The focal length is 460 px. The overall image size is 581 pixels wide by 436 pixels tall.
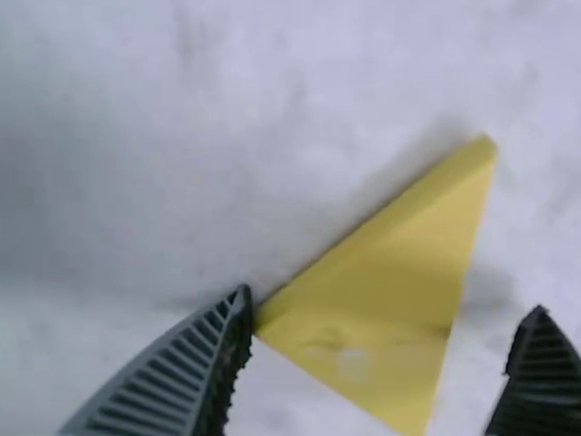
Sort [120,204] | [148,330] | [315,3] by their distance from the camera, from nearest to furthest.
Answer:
[315,3], [120,204], [148,330]

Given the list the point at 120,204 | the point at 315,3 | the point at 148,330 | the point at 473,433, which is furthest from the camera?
the point at 473,433

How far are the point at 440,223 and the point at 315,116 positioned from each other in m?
0.040

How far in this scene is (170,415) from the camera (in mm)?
86

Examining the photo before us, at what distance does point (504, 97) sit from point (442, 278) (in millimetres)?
47

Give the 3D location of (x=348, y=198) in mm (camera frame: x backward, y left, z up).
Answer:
(-119, -15, 5)

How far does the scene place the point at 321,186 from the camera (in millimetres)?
117

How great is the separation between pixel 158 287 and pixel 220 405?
45 millimetres

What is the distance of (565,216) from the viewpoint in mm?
122

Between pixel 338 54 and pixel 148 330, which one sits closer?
pixel 338 54

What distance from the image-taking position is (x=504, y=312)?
0.455 feet

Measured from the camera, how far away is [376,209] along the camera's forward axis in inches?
4.75

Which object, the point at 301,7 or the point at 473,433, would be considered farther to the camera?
the point at 473,433

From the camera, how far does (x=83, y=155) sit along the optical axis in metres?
0.109

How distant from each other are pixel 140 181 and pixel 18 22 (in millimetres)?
41

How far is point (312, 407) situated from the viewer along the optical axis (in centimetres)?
15.6

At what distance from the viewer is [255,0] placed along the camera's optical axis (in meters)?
0.095

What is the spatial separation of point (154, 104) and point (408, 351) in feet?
0.315

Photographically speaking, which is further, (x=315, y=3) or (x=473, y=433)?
(x=473, y=433)

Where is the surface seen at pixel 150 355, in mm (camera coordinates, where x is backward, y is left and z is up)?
(-96, 29, -29)

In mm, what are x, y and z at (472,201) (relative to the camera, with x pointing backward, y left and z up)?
(-110, -43, 4)

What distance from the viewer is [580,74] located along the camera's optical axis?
0.342 feet
